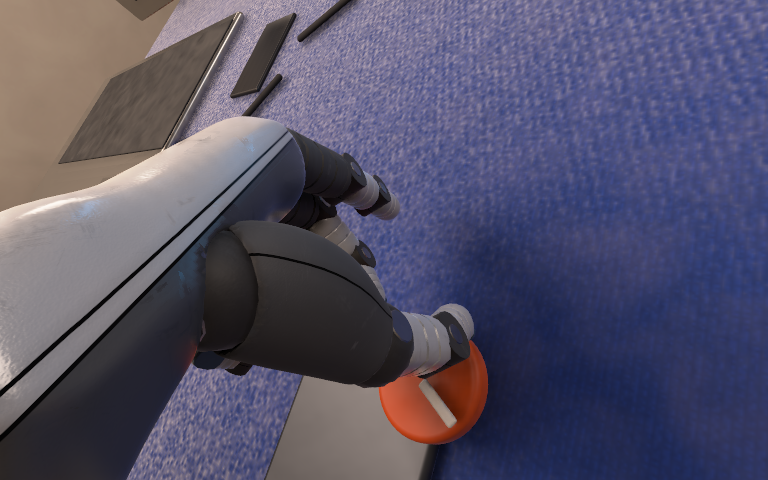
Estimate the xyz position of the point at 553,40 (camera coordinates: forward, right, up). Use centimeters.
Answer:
(34.0, 14.3, 16.8)

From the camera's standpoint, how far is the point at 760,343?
0.191m

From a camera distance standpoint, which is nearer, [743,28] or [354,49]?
[743,28]

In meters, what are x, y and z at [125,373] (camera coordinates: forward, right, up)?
(0.072, -0.046, -0.024)

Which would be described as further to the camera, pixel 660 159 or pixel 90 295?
pixel 660 159

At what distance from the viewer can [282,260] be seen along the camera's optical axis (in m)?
0.104

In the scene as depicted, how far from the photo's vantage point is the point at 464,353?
182 mm

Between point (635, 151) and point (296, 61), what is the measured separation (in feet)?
1.619

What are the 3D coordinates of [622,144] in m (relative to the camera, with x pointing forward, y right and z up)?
(0.269, 0.159, 0.064)

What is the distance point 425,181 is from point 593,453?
0.752 feet

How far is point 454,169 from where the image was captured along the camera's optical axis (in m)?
0.342

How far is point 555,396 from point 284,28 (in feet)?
2.174

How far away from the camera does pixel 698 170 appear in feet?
0.778

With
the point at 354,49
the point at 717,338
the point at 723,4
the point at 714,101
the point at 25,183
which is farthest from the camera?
the point at 25,183

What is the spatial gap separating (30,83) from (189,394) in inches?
107.23

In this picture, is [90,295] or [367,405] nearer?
[90,295]

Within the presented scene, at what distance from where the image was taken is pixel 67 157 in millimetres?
1098

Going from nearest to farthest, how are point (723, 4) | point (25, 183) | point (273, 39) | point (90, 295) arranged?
point (90, 295) → point (723, 4) → point (273, 39) → point (25, 183)

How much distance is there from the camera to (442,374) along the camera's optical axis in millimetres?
224

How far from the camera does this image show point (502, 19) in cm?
38.7

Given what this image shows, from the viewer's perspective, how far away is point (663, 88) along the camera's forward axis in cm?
27.0

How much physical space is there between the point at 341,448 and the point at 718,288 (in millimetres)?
244

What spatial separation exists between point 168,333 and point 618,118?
30.2cm
